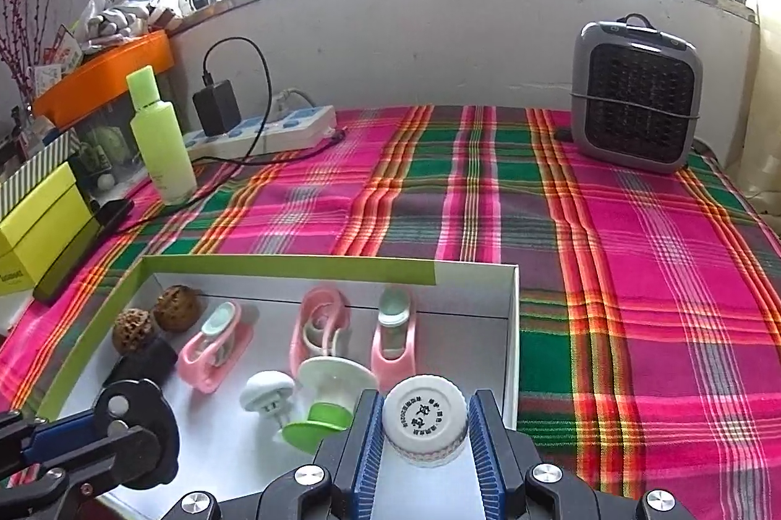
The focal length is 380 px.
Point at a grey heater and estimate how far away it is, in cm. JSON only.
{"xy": [636, 78], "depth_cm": 23.5}
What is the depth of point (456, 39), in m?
0.433
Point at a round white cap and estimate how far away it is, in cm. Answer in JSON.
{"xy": [423, 415], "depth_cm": 11.1}
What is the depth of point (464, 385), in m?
0.165
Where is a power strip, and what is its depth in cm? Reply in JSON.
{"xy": [307, 128], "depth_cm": 36.0}
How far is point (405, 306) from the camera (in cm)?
17.0
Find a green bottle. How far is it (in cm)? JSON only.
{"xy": [155, 128], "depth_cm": 27.7}
